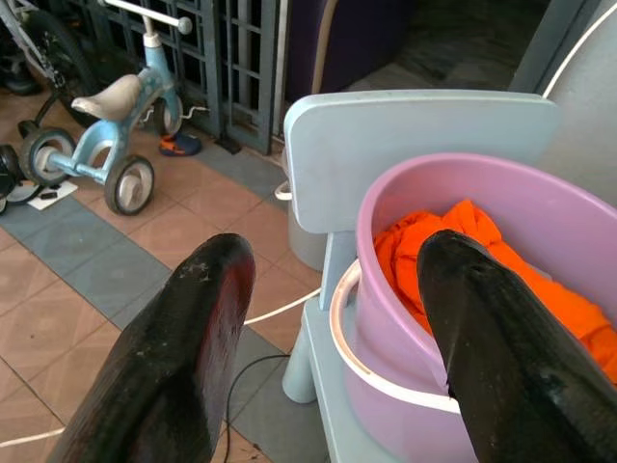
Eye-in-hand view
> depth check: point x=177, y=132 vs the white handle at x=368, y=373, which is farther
point x=177, y=132
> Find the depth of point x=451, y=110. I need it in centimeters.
48.6 centimeters
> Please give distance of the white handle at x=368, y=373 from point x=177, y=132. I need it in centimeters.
128.3 centimeters
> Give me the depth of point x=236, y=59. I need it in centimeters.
128.0 centimeters
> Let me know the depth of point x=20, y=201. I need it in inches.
44.4 inches
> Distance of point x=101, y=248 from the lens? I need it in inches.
41.9 inches
